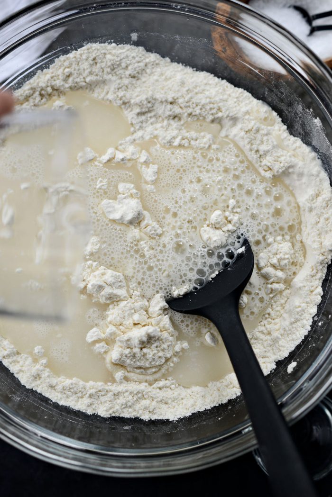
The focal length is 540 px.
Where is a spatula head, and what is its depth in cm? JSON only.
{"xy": [219, 283], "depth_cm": 37.3}
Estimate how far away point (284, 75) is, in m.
0.406
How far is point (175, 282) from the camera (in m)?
0.383
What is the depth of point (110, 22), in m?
0.411
